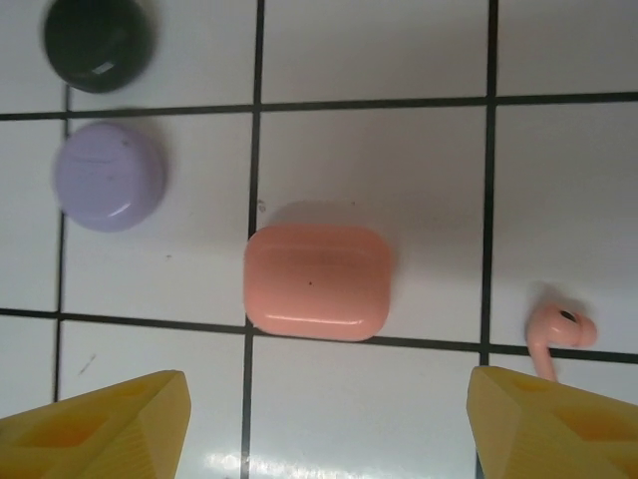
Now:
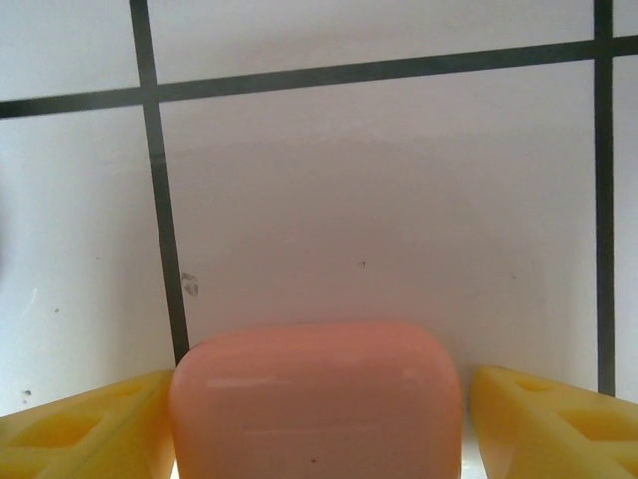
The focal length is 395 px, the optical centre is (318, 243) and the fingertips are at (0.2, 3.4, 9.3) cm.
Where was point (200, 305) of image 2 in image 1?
[265, 217]
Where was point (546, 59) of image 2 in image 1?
[460, 104]
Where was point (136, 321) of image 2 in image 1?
[230, 222]
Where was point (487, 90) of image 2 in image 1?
[429, 117]
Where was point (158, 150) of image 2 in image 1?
[256, 135]
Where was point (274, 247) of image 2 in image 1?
[308, 190]
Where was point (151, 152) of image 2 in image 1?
[253, 136]
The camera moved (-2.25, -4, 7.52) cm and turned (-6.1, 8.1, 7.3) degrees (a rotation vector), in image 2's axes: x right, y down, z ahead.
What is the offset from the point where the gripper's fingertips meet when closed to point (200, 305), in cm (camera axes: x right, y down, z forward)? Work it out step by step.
In image 1: (265, 217)
Lens distortion: small
Without the rotation = (265, 217) rotated by (6.1, -8.1, -7.3) degrees = (200, 184)
Parallax in y = 184 - 305 = -121 px
Pixels from centre = 184 - 243 = -59 px
Depth = (focal length * move down - pixels from centre * move ahead) / parallax = (395 * (-4) - (-59) * 7.52) / (-121) = (-1580 - (-443.68)) / (-121) = -1136.32 / (-121) = 9.4 cm
Right of the camera = (x - centre x) * depth / focal length = (200 - 318) * 9.4 / 395 = -2.8 cm
Down from the camera = (y - centre y) * depth / focal length = (305 - 243) * 9.4 / 395 = 1.5 cm
From the fingertips = (right, down, depth) - fingertips = (-2.8, 1.5, 9.4) - (0.2, 3.4, 9.3) = (-3.0, -1.9, 0.1) cm
Between the fingers? maybe
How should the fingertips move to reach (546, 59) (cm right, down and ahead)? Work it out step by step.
In image 1: (460, 104)
Lens distortion: small
Without the rotation = (460, 104) rotated by (6.1, -8.1, -7.3) degrees = (383, 47)
Parallax in x = 383 - 546 = -163 px
Pixels from centre = 383 - 318 = 65 px
Depth = (focal length * move right - pixels from centre * move ahead) / parallax = (395 * (-2.25) - 65 * 7.52) / (-163) = (-888.75 - 488.8) / (-163) = -1377.55 / (-163) = 8.5 cm
Right of the camera = (x - centre x) * depth / focal length = (546 - 318) * 8.5 / 395 = 4.9 cm
Down from the camera = (y - centre y) * depth / focal length = (59 - 243) * 8.5 / 395 = -4.0 cm
From the fingertips = (right, down, depth) - fingertips = (4.9, -4.0, 8.5) - (0.2, 3.4, 9.3) = (4.7, -7.4, -0.8) cm
Between the fingers? no
